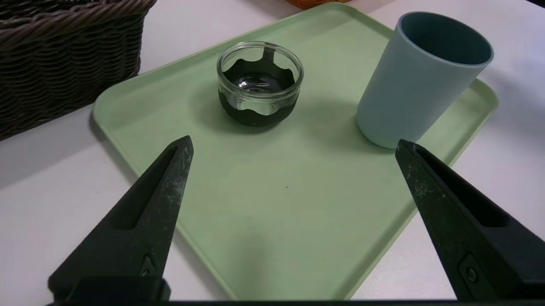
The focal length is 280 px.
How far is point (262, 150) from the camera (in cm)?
25.0
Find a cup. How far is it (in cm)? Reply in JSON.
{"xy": [259, 85], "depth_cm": 27.7}
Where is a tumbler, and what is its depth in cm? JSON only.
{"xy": [417, 80], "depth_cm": 20.0}
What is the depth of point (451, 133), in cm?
29.5
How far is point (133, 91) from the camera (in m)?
0.268
